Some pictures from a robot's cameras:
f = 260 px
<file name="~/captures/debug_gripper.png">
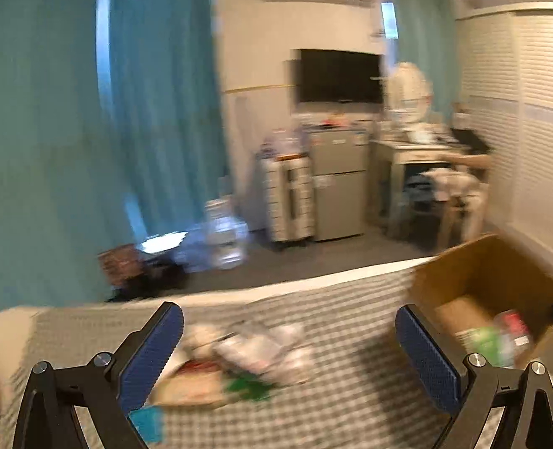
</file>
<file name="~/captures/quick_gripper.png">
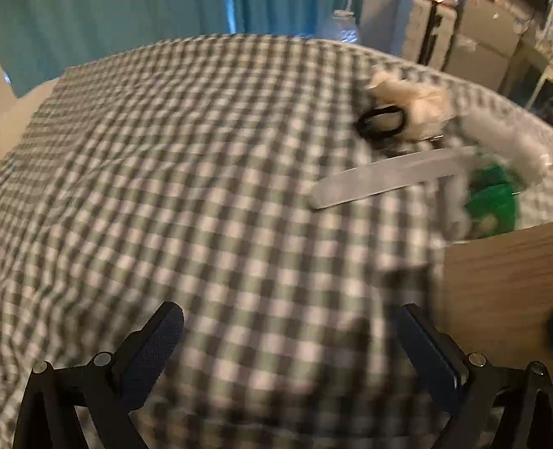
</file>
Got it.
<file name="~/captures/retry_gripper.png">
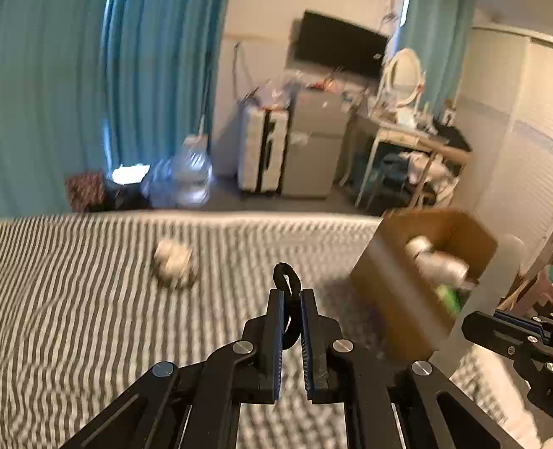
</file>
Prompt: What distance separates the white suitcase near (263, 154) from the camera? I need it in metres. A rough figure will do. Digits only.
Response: 1.7

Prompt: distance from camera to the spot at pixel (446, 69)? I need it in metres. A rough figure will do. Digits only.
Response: 1.7

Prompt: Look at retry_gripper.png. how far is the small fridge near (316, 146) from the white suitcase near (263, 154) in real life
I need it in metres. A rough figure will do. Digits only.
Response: 0.4

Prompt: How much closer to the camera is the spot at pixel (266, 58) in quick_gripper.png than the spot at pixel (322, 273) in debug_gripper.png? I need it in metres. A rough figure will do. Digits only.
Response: 1.3

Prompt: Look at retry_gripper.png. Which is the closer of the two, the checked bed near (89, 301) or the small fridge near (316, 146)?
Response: checked bed

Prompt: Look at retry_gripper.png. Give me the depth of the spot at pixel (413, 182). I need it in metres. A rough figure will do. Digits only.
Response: 1.5

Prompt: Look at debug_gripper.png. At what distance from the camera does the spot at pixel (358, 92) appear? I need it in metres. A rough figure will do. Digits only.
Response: 1.8

